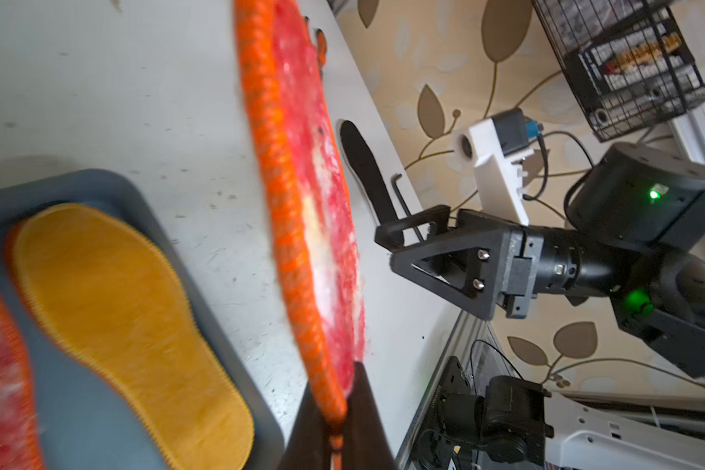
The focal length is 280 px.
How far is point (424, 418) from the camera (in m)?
0.419
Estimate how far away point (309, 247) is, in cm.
6.8
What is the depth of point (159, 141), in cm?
28.1
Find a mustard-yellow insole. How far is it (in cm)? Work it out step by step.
Location: (97, 281)
Opposite edges: (32, 216), (250, 449)
Span in the image = sqrt((250 - 32)^2 + (449 - 216)^2) = 319 px
Actual span: about 22.9 cm
Distance from the camera = focal length * actual span / span in the image = 280 * 22.9 / 319 = 20.1 cm
